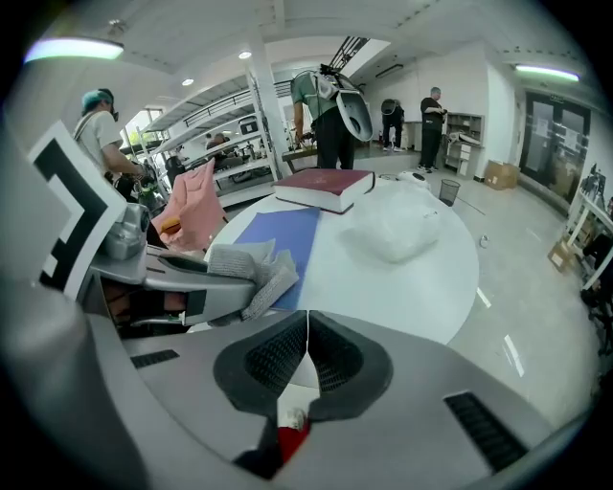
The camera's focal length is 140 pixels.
<question>Nearer to camera: the spot at <214, 147>, or the spot at <246, 295>?</question>
<answer>the spot at <246, 295></answer>
<question>Give me the range from the camera to the spot at <293, 211>.</question>
<answer>30.7 cm</answer>
<question>Can you tell me which is farther away, the spot at <283, 203> or the spot at <410, 211>?</question>
<answer>the spot at <283, 203></answer>
<question>What is the distance between the camera and the spot at <417, 181>?</question>
<answer>147.4 cm</answer>
<question>If I'm looking through this camera, how far away is the spot at <253, 255>?</question>
<answer>14.1 cm</answer>
